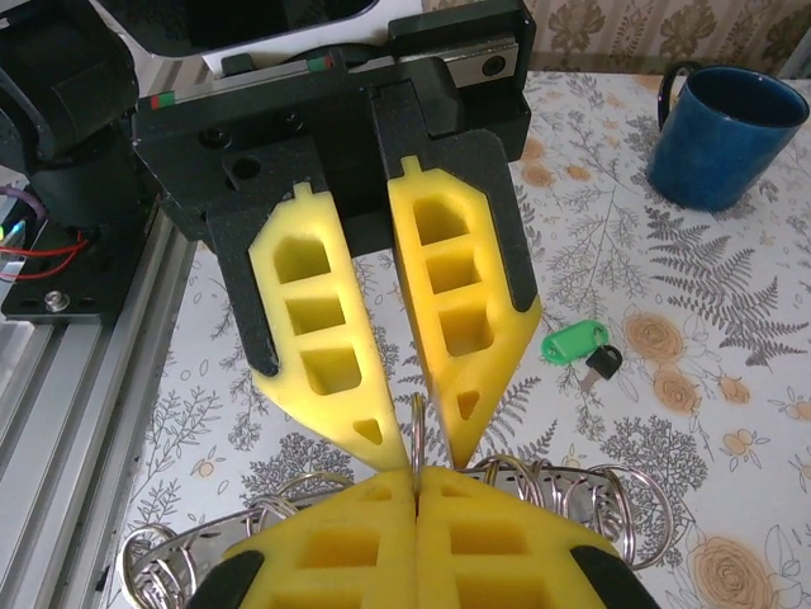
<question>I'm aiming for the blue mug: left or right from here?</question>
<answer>Right</answer>
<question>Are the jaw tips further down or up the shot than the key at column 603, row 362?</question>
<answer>Down</answer>
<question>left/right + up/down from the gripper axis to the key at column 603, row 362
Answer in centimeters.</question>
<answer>12.6 centimeters right and 9.7 centimeters down</answer>
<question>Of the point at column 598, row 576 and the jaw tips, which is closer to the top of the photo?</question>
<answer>The jaw tips</answer>
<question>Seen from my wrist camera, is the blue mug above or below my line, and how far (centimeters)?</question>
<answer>3.6 centimeters up</answer>
